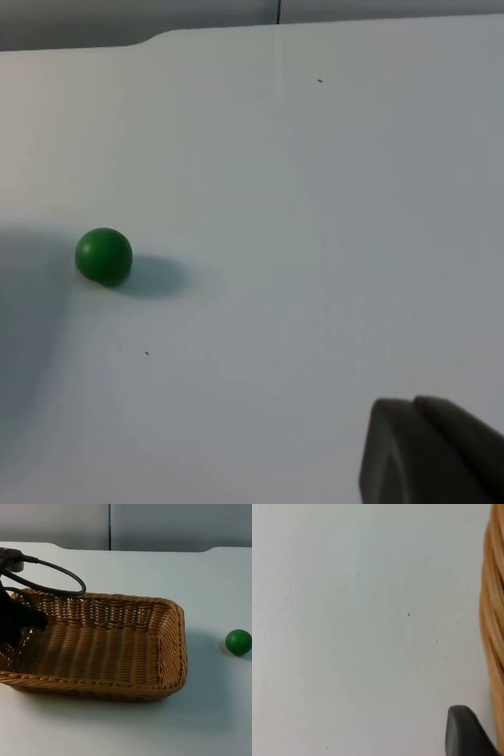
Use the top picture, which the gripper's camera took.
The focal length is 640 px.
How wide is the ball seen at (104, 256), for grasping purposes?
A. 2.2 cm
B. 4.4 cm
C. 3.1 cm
B.
